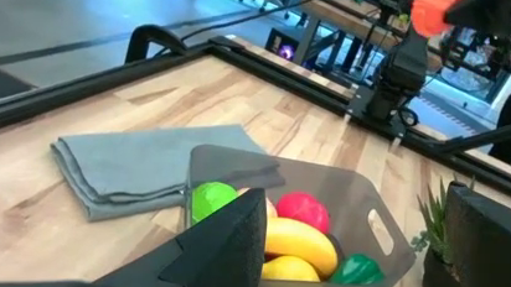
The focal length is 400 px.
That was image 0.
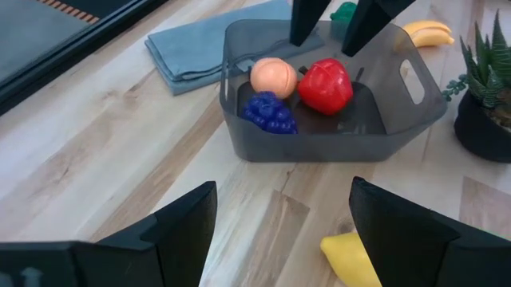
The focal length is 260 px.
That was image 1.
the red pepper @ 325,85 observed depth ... 27.5 cm
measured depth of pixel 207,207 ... 9.1 cm
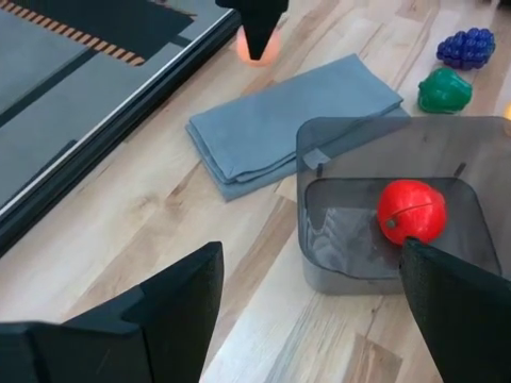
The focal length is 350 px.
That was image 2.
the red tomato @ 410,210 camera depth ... 27.9 cm
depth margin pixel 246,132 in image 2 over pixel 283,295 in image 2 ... 8.7 cm
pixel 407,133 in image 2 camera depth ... 30.8 cm
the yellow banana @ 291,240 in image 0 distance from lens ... 35.2 cm
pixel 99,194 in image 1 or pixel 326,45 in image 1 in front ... Pixel 99,194 in image 1
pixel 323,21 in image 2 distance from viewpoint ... 51.4 cm
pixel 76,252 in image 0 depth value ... 34.8 cm
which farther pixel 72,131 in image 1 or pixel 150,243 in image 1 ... Pixel 72,131 in image 1
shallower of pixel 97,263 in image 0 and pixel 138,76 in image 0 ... Pixel 97,263 in image 0
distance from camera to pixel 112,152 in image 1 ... 27.7 cm
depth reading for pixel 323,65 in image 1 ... 28.2 cm
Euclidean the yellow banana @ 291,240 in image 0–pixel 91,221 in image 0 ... 17.8 cm
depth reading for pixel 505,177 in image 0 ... 75.4 cm
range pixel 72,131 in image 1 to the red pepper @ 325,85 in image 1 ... 28.5 cm
